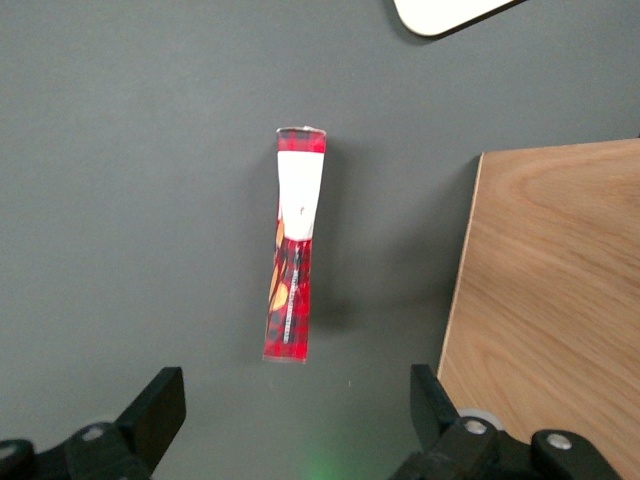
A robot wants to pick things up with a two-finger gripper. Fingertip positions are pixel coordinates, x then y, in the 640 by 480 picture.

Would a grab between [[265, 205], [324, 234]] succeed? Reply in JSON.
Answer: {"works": true}

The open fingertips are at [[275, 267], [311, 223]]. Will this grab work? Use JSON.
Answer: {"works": false, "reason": "too_narrow"}

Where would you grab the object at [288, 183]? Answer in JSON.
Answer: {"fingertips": [[264, 243], [322, 248]]}

